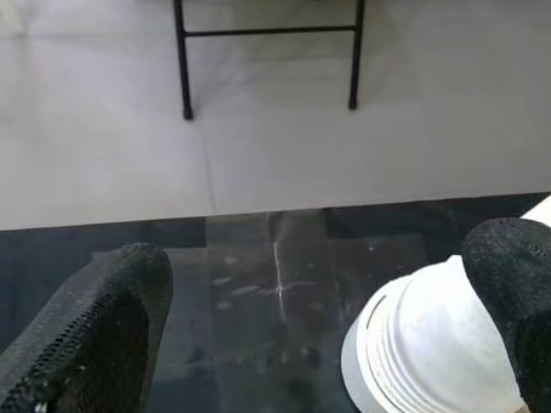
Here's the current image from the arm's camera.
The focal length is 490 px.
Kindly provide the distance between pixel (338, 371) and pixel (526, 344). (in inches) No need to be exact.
9 in

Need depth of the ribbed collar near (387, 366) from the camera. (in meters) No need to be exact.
0.23 m

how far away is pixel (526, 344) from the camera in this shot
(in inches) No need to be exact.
3 in

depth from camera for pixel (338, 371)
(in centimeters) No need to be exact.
29 cm

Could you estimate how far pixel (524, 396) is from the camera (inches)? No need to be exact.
3 in

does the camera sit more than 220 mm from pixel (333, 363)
yes

